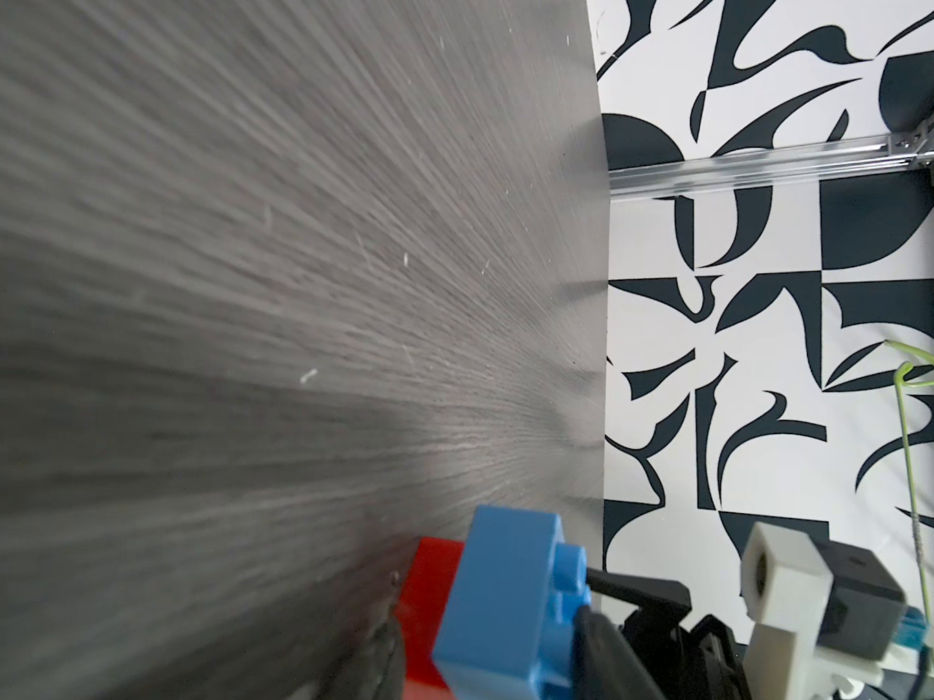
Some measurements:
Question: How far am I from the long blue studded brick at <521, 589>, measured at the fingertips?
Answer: 1.9 centimeters

